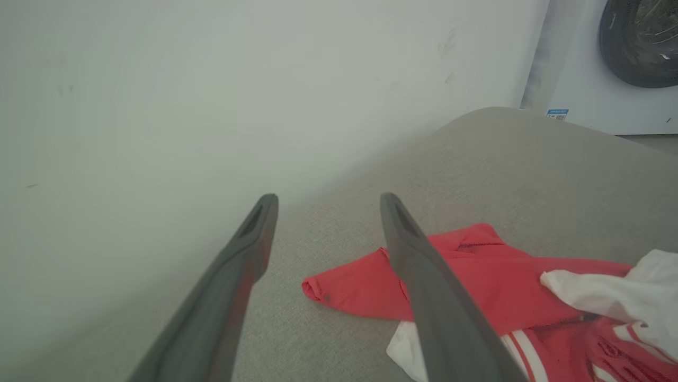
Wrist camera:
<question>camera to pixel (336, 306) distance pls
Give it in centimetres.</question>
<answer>Approximately 27.9 cm</answer>
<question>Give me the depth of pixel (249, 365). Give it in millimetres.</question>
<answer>Approximately 252 mm</answer>
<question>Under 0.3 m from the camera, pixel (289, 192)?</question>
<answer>No</answer>
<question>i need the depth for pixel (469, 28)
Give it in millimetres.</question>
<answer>Approximately 616 mm</answer>
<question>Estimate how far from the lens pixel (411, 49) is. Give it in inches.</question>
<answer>Approximately 22.0 in</answer>
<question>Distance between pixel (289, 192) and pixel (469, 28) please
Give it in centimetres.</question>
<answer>Approximately 58.0 cm</answer>
